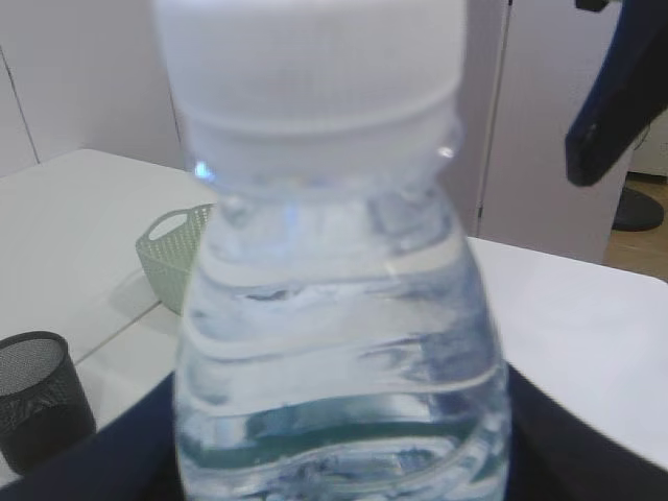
Prompt: What's the z-distance of the spot at (586, 331) from the camera? No need to be exact.
Response: 0.6 metres

Prompt: Estimate the true distance between the spot at (551, 181) and the spot at (485, 403). No need to be exact.
Response: 1.9 metres

Prompt: Which would the camera see as farther away: the spot at (551, 181) or the spot at (638, 216)?
Response: The spot at (638, 216)

Prompt: Depth reading at the spot at (569, 81)? No need to be exact.
Response: 1.6 metres

